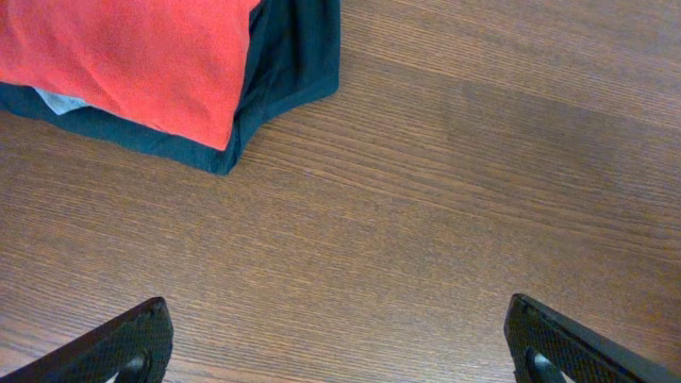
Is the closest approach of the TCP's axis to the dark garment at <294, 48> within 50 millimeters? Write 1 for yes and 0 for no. 0
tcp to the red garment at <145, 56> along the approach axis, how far 101 millimeters
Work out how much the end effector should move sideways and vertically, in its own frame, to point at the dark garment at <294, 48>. Left: 34 millimeters, then up: 56 millimeters
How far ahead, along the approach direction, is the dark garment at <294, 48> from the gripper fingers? 202 millimeters
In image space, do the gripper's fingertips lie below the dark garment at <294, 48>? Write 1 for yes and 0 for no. 1
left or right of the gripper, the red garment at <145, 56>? Left
